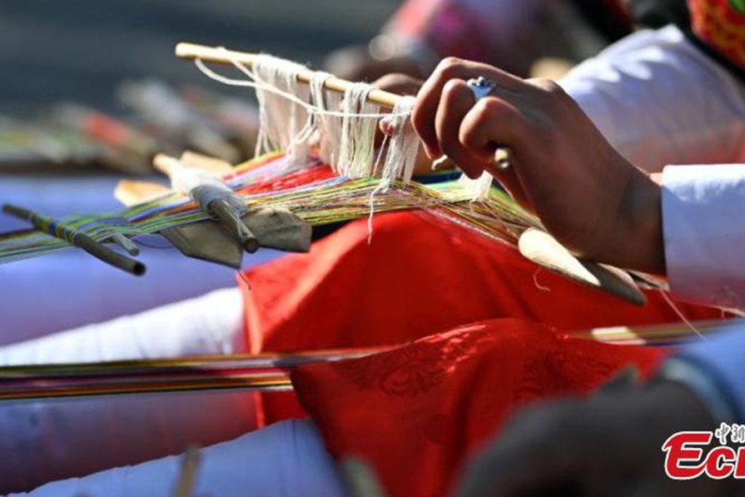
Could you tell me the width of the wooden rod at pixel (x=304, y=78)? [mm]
10 millimetres
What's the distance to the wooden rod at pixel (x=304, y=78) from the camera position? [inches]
65.6 inches
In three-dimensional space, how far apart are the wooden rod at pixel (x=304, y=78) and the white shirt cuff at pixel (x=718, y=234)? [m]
0.339 metres
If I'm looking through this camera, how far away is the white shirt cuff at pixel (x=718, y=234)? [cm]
151.3 centimetres
